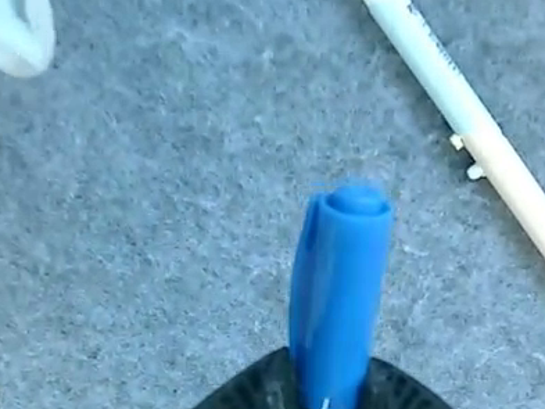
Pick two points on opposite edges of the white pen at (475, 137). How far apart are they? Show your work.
Actual span ~ 1.5 cm
Edges: (458, 150), (496, 124)
Span in the image = sqrt((496 - 458)**2 + (150 - 124)**2) = 46 px
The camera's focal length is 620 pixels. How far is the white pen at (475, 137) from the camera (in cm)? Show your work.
Distance = focal length * actual span / span in the image = 620 * 1.5 / 46 = 20.2 cm
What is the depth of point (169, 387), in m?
0.23
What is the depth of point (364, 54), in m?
0.20
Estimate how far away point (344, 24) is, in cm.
20.2
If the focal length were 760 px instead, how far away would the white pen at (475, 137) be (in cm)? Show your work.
Distance = focal length * actual span / span in the image = 760 * 1.5 / 46 = 24.8 cm
